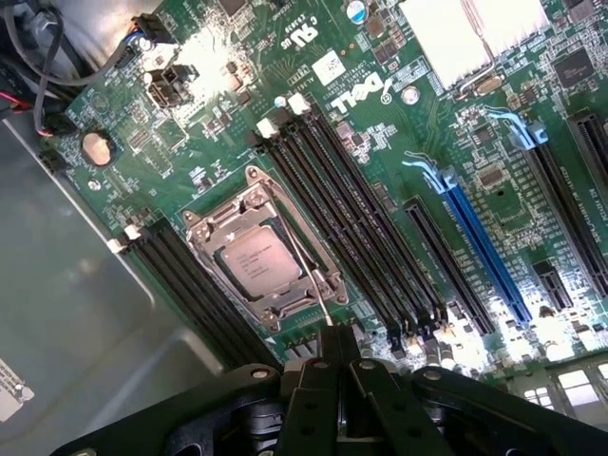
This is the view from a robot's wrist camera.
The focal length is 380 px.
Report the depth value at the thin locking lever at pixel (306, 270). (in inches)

8.7 inches

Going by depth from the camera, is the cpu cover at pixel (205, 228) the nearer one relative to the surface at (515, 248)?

No

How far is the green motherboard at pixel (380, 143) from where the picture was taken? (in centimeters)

18.9 centimeters

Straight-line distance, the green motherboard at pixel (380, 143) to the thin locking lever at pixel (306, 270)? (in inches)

3.3 inches

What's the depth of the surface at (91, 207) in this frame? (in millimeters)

256 millimeters

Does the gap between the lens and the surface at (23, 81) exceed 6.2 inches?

Yes

